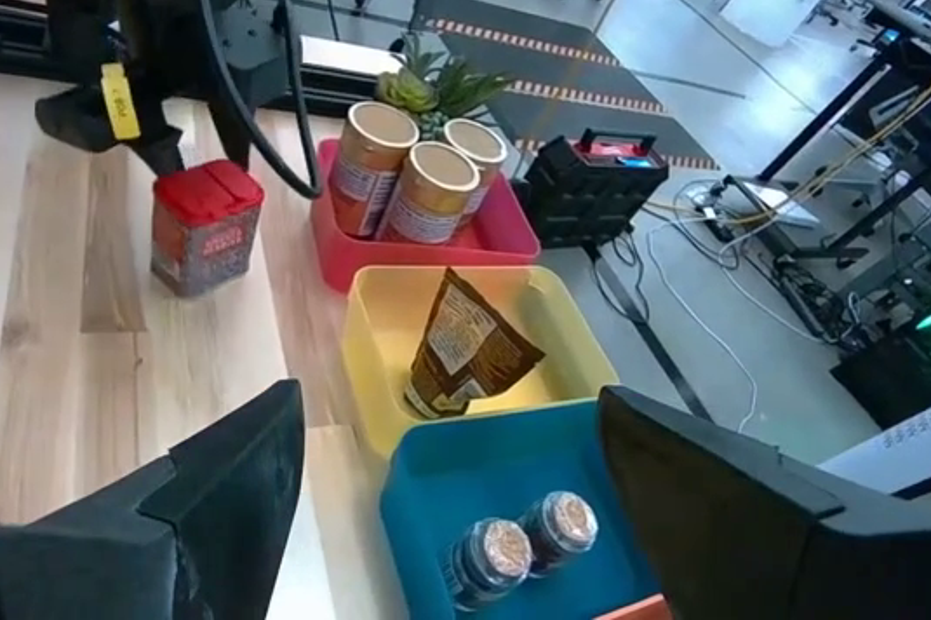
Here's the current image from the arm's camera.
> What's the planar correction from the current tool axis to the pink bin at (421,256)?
0.3cm right / 6.3cm down.
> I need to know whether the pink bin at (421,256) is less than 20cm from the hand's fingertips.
No.
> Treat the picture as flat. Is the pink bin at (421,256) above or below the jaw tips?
Above.
